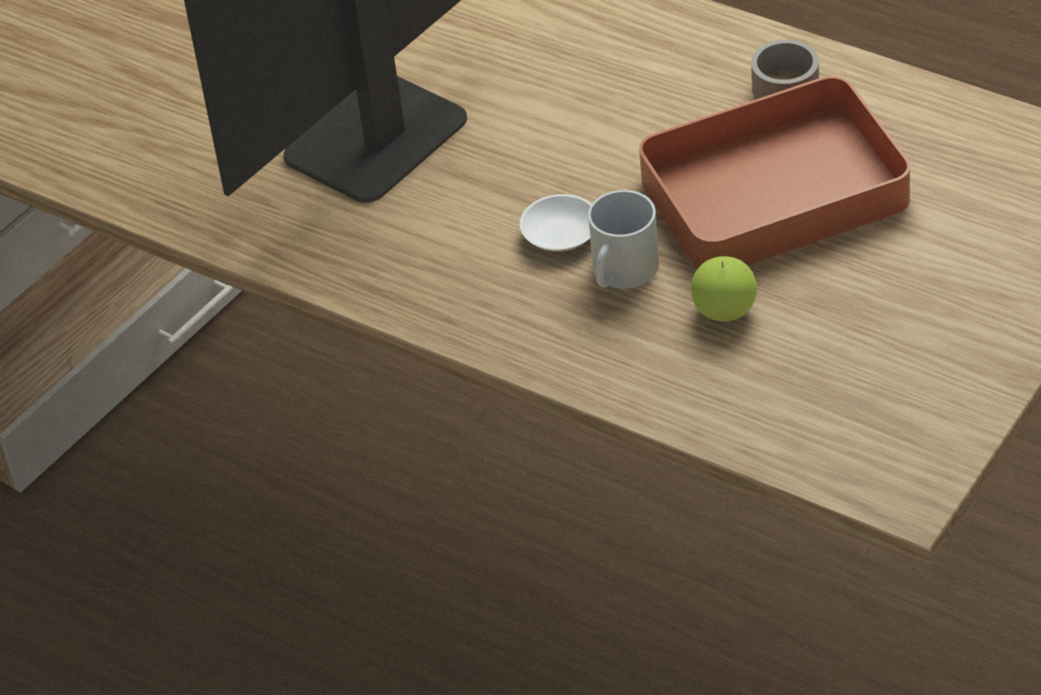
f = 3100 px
[request] farther from camera: the mug at x=623, y=239 or the spot at pixel x=902, y=55? Tell me briefly.
[reply] The spot at pixel x=902, y=55 lies farther out.
[request] What's the distance to the bowl at x=556, y=222 from the camera position? Measure in m. Tell me briefly.
[reply] 4.08 m, roughly.
[request] Measure the straight-line distance from the spot at pixel x=902, y=55 to the bin at x=775, y=173. Measure in m. Tell me briefly.
[reply] Just about 1.55 m.
[request] What is the Euclidean distance between the bowl at x=556, y=222 and the mug at x=623, y=239? Measure in m. Tell me briefly.
[reply] Approximately 0.18 m.
[request] Range to the bin at x=775, y=173? Measure in m. Tell me briefly.
[reply] 4.11 m or so.
